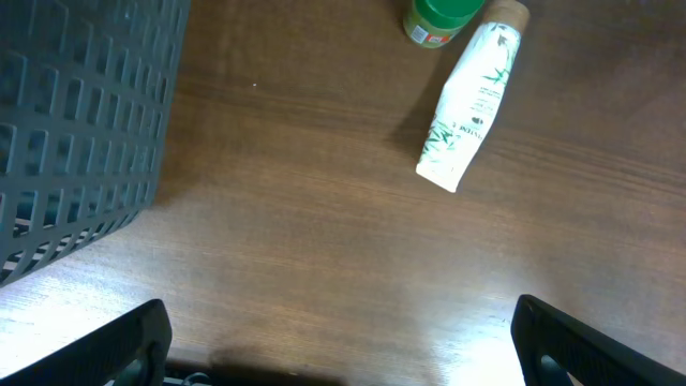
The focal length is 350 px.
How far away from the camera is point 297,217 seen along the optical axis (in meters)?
0.419

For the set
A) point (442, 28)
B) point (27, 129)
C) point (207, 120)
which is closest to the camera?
point (27, 129)

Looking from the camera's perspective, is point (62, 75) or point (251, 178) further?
point (251, 178)

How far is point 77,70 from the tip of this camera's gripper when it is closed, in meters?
0.244

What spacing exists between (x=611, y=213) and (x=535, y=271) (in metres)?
0.121

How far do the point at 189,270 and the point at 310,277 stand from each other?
0.146m

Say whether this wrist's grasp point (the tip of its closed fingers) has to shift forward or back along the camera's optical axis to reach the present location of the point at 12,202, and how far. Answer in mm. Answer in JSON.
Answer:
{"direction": "forward", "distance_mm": 97}

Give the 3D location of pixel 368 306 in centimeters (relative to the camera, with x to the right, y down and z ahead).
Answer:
(2.9, 13.8, 42.8)

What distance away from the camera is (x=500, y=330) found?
43.7 cm

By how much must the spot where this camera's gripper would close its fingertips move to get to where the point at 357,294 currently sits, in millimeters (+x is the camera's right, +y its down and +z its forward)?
(16, 89, 332)

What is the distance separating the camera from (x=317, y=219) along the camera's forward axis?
0.421 meters

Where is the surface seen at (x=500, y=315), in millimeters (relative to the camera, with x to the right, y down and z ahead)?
(196, 154, 436)

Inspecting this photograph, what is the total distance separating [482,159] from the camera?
425mm

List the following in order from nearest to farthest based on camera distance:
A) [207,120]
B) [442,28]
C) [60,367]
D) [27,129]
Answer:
[60,367] → [27,129] → [442,28] → [207,120]

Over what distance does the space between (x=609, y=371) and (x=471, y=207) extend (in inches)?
15.02

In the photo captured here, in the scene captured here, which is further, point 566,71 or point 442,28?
point 566,71

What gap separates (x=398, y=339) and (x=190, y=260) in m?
0.272

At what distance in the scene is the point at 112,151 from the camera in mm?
291

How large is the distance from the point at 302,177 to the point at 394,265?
0.155 metres

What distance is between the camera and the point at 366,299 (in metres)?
0.428

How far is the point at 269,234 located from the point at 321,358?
0.549 feet

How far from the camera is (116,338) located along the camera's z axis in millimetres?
74

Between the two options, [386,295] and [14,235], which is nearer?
[14,235]

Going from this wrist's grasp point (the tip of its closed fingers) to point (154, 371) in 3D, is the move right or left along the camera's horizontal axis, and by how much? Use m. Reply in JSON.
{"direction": "left", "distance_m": 0.048}

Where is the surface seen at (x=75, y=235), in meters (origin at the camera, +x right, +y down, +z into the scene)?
(-0.205, 0.032, 0.262)

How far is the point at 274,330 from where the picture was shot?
42.5 centimetres

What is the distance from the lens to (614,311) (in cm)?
44.2
